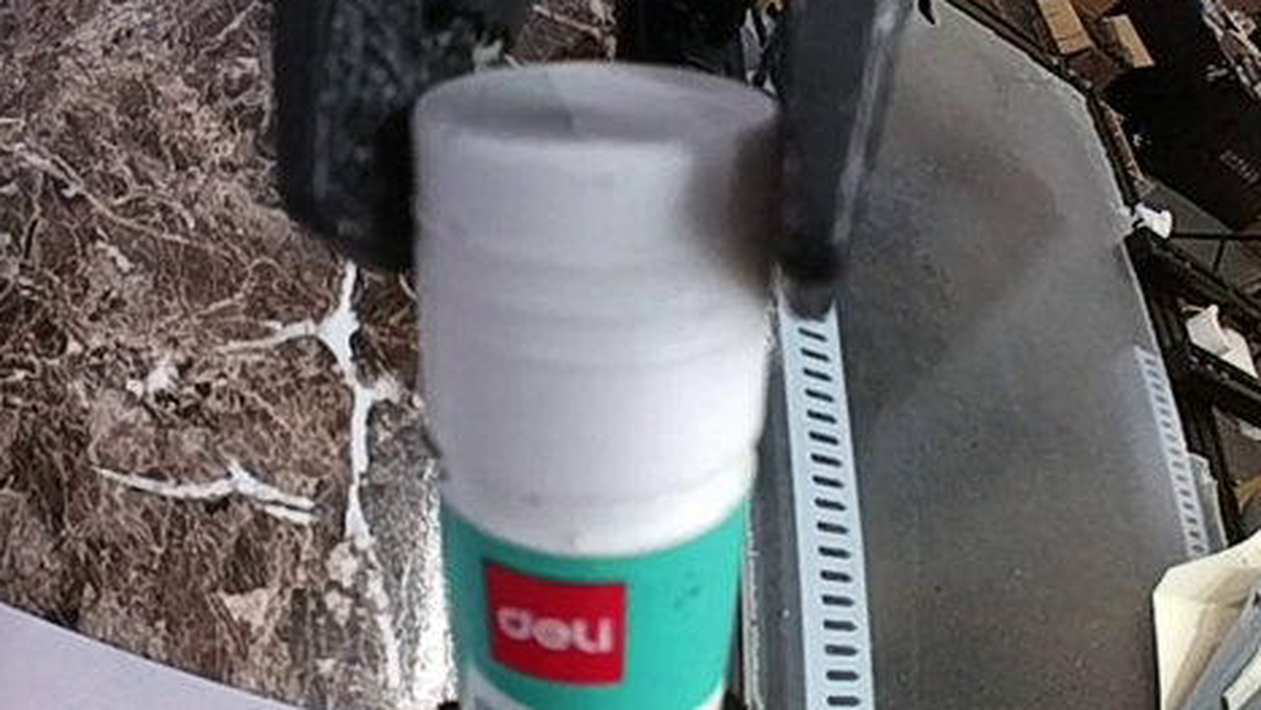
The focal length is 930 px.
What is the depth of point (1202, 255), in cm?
276.0
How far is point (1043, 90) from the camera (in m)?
0.775
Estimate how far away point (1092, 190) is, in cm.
71.3
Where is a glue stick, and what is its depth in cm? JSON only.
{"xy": [595, 198], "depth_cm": 4.8}
